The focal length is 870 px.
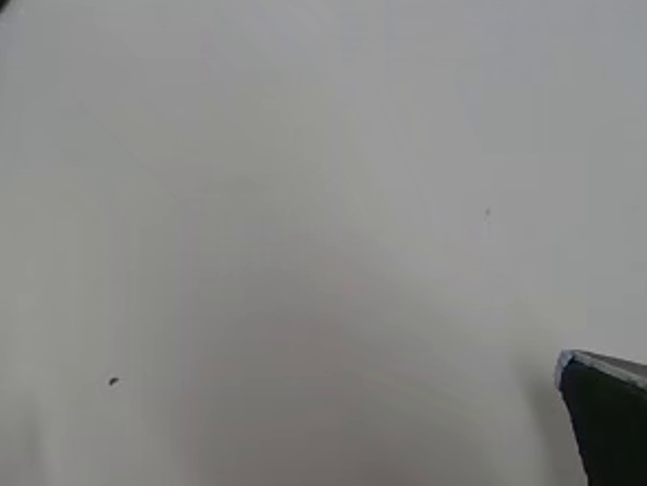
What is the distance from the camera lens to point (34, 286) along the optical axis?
0.138 meters

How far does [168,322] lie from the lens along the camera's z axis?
13.1 centimetres

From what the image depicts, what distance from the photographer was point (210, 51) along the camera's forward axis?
0.171m

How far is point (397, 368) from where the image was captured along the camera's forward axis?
0.400ft

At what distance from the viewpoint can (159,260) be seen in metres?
0.138

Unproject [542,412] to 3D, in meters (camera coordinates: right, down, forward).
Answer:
(0.028, 0.022, 0.116)

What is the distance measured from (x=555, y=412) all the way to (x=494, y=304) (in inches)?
0.72

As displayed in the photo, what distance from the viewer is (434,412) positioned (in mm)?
117

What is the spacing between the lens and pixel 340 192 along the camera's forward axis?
14.3cm

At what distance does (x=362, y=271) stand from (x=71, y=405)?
4.7 cm

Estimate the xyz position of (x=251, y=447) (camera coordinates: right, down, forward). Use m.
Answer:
(-0.010, 0.028, 0.116)

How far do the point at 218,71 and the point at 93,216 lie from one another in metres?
0.039

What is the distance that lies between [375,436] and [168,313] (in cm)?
3.7

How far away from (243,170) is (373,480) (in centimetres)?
6.0

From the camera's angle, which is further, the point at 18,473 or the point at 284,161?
the point at 284,161

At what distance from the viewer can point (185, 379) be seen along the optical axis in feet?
0.407

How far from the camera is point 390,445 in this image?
11.5 cm

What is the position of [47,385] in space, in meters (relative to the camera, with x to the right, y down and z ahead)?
(-0.041, 0.021, 0.126)
